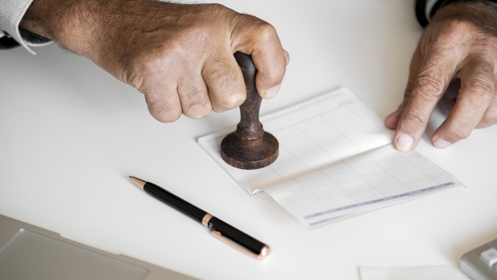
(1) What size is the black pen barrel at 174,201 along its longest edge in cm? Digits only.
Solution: 5.7
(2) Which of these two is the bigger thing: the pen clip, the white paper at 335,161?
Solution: white paper
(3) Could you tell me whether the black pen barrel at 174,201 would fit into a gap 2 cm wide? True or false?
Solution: true
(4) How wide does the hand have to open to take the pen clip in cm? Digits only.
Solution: 0.4
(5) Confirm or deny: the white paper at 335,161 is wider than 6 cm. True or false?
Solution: true
